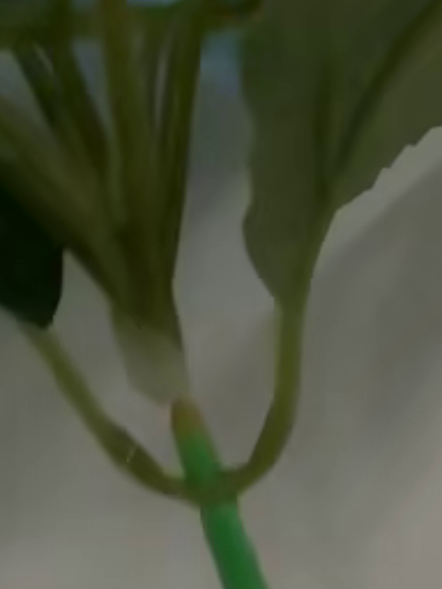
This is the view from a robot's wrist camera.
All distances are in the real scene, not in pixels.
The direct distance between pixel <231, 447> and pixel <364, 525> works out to 0.9 in.
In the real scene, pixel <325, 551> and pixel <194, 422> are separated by 1.0 in, point to point.
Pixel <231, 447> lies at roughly 4.9 in from the camera.
